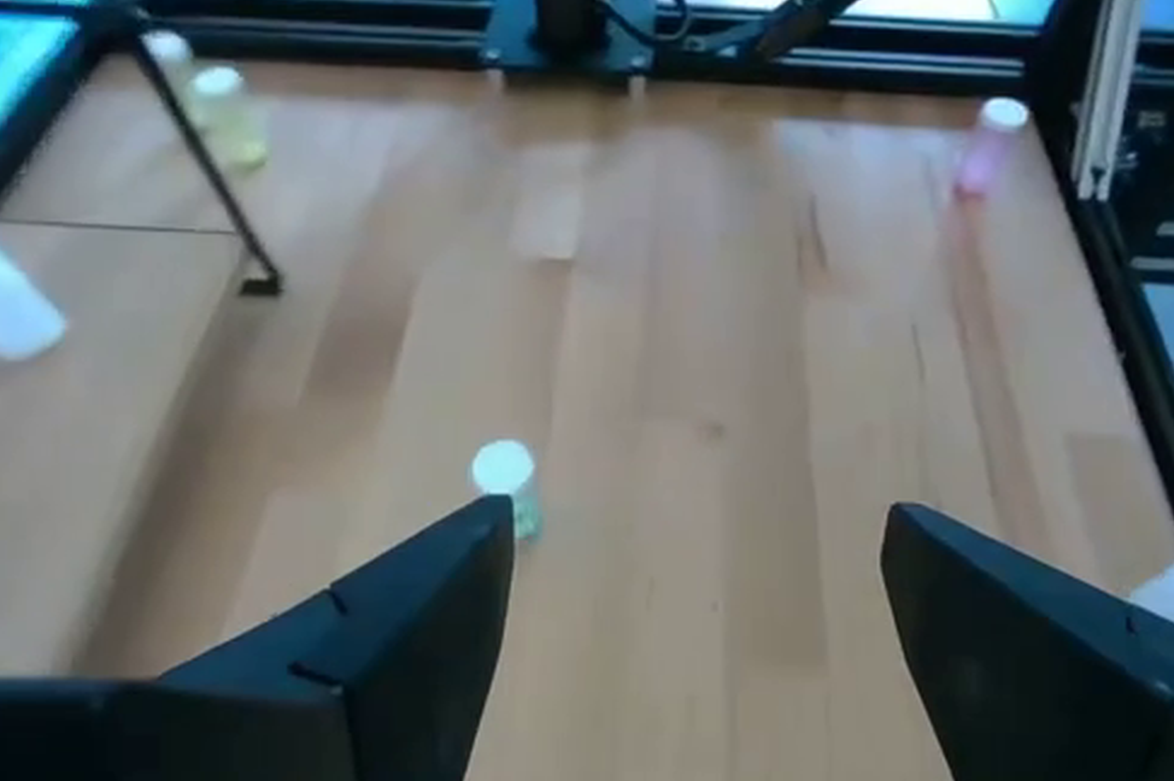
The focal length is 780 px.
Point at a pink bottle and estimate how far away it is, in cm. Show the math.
Location: (1001, 116)
Edges: (964, 194), (1011, 99)
Apparent size = √((1011 − 964)² + (194 − 99)²) = 106 px
Actual size ≈ 6.6 cm
Depth = focal length × actual size / apparent size = 780 × 6.6 / 106 = 48.6 cm
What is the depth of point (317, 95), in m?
0.58
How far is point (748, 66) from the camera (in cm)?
58.3
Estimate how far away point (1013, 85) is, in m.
0.59
